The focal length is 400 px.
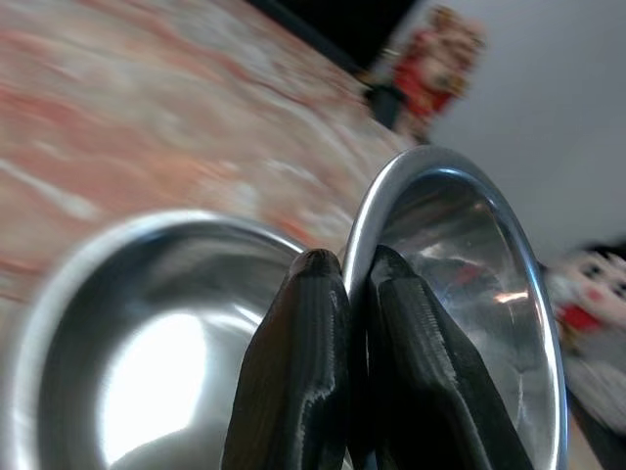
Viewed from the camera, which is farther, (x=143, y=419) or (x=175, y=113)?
(x=175, y=113)

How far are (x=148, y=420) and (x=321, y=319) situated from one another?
12.6 cm

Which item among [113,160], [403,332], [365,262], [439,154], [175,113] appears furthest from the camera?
[175,113]

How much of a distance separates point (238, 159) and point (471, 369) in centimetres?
31.0

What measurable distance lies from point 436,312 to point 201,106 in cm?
35.4

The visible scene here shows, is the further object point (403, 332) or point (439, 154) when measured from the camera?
point (439, 154)

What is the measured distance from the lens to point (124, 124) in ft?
0.94

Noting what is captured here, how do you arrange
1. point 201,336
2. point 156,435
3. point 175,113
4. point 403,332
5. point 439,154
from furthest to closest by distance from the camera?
1. point 175,113
2. point 201,336
3. point 156,435
4. point 439,154
5. point 403,332

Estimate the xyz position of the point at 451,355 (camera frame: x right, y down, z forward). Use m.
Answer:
(0.021, 0.019, 0.062)

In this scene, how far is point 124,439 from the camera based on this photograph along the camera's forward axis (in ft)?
0.47

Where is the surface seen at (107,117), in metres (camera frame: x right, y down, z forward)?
(-0.148, -0.083, 0.280)

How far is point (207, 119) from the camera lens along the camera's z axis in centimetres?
36.1

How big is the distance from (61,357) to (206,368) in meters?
0.06

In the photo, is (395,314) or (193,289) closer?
(395,314)

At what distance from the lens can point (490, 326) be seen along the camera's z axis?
161 mm

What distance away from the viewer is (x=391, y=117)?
2.604 feet

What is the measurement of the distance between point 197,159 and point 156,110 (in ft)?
0.19

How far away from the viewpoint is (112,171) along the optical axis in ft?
0.81

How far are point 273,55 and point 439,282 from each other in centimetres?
57.2

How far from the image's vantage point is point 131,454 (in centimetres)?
14.3

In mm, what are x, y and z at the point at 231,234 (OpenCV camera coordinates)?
(-43, 0, 201)

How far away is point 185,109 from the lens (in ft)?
1.15

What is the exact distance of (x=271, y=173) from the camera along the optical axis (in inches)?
14.24
